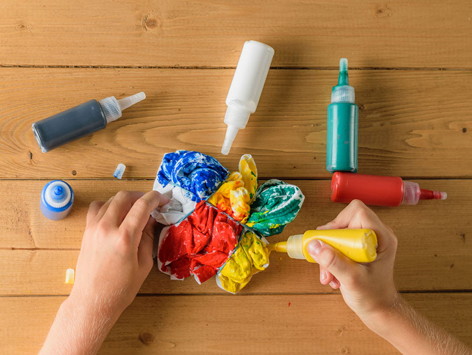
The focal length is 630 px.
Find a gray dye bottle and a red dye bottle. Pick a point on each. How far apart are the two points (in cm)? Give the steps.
Gray dye bottle: at (80, 120), depth ≈ 72.5 cm
Red dye bottle: at (379, 190), depth ≈ 73.3 cm
Gap across the image ≈ 35.5 cm
Depth gap = 73.3 - 72.5 = 0.8 cm
Straight-line distance = √(gap across the image² + depth gap²) = √(35.5² + 0.8²) = 35.5 cm
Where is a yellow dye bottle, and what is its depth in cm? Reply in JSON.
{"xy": [334, 238], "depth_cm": 62.5}
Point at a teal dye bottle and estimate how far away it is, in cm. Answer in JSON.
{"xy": [342, 125], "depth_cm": 73.3}
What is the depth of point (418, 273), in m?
0.761
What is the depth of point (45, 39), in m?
0.748
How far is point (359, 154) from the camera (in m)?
0.766
